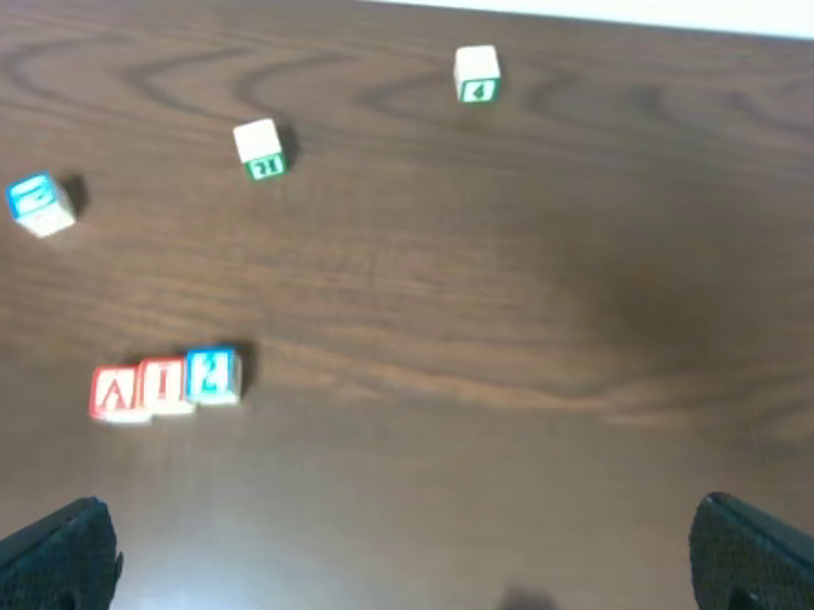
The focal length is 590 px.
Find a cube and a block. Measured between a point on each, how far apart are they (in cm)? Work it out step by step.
Cube: at (40, 206), depth ≈ 41.6 cm
Block: at (478, 62), depth ≈ 45.9 cm
Offset in the image plane ≈ 33.8 cm
Depth offset = 45.9 - 41.6 = 4.3 cm
Total distance = √(offset in the image plane² + depth offset²) = √(33.8² + 4.3²) = 34.1 cm
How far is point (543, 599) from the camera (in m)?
0.37
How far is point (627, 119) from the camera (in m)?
0.48
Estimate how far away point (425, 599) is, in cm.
37.2
